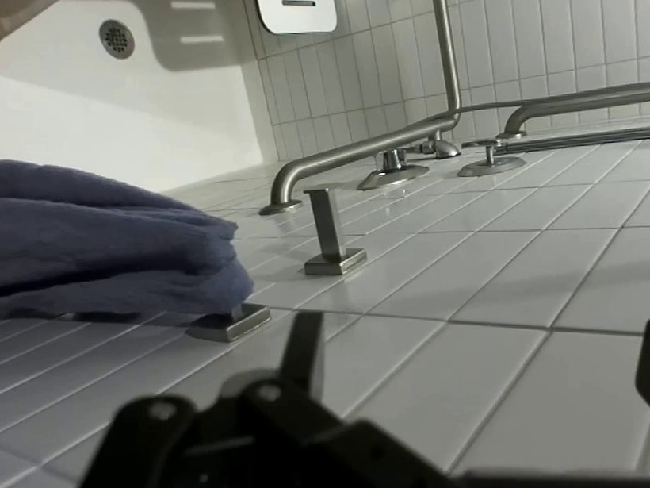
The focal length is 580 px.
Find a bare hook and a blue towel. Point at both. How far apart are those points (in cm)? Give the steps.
Bare hook: pixel (330, 225), depth ≈ 55.2 cm
Blue towel: pixel (60, 234), depth ≈ 51.2 cm
Gap in the image plane ≈ 23.4 cm
Depth gap = 55.2 - 51.2 = 4.0 cm
Distance = √(gap in the image plane² + depth gap²) = √(23.4² + 4.0²) = 23.7 cm
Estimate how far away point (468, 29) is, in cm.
148.9
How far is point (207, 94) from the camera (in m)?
1.86
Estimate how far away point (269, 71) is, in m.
1.91
